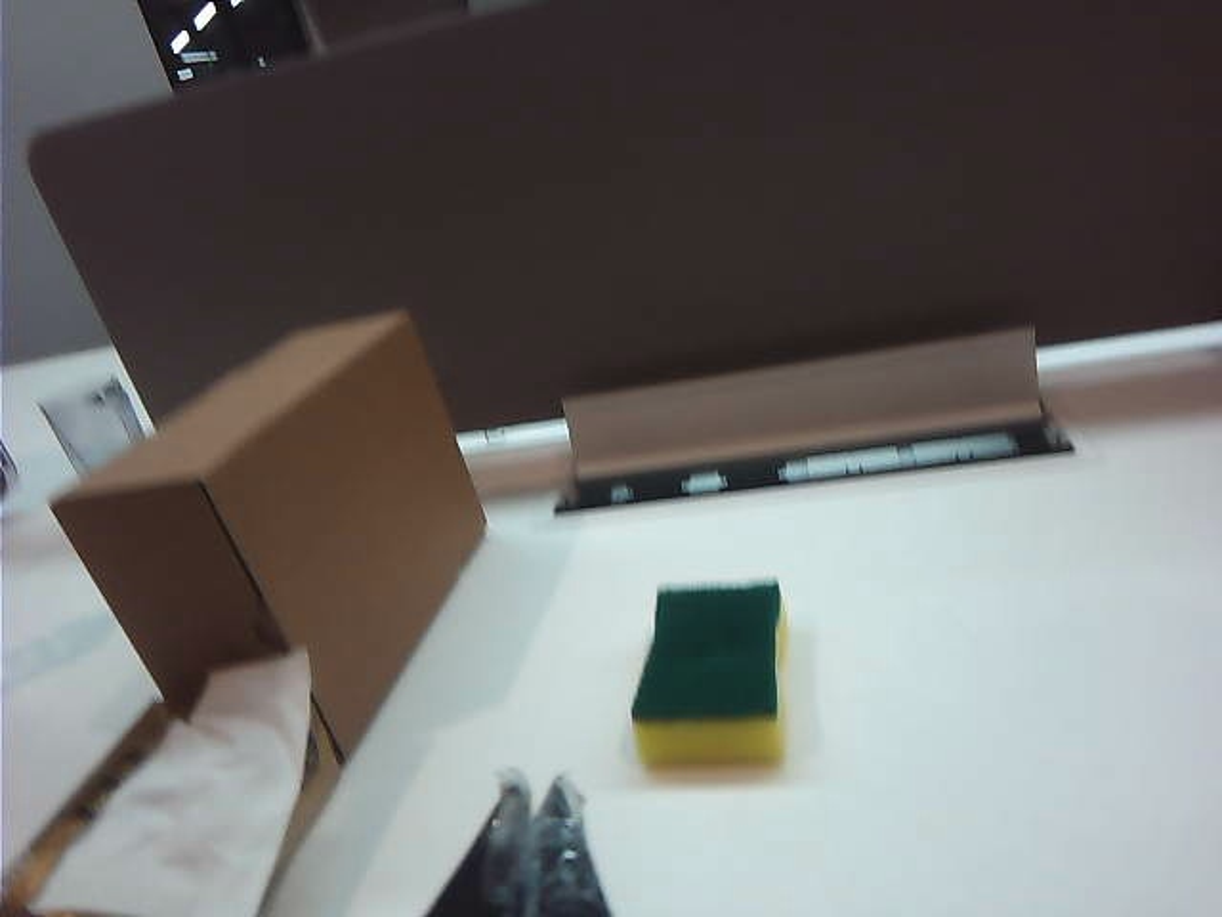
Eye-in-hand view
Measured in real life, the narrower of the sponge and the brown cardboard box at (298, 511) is the sponge.
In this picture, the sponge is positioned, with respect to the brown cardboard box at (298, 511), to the right.
